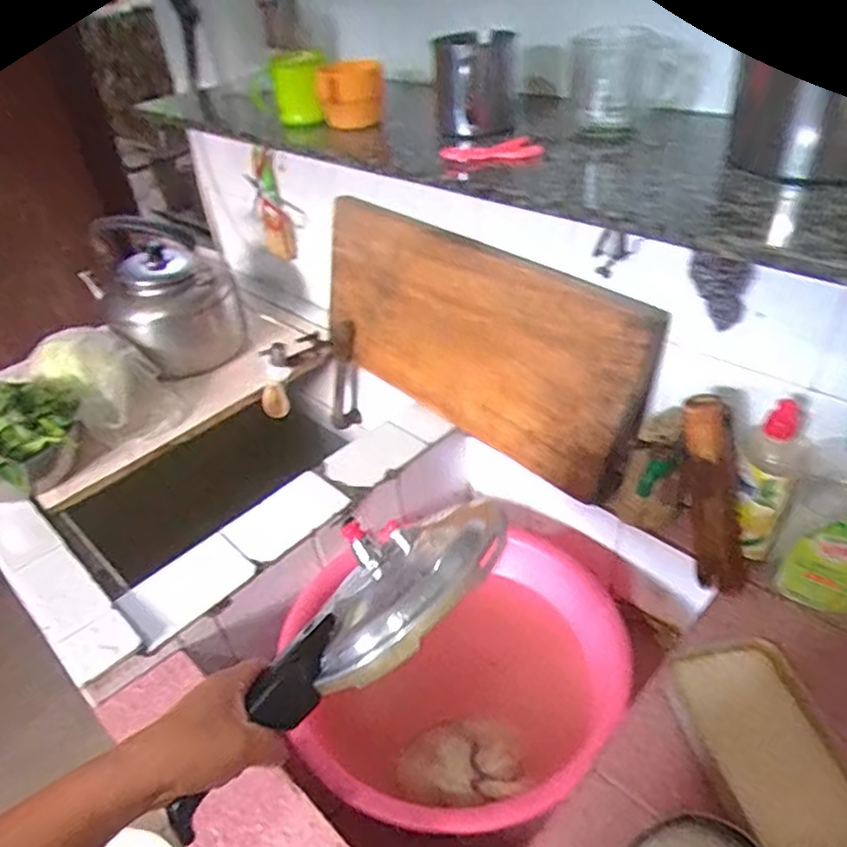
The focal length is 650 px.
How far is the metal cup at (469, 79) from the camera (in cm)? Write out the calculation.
Edges: (474, 31), (474, 141)
Actual size ≈ 11.7 cm
Size in the image = 141 − 31 = 110 px
Distance from the camera = focal length × actual size ÷ size in the image = 650 × 11.7 ÷ 110 = 69.1 cm
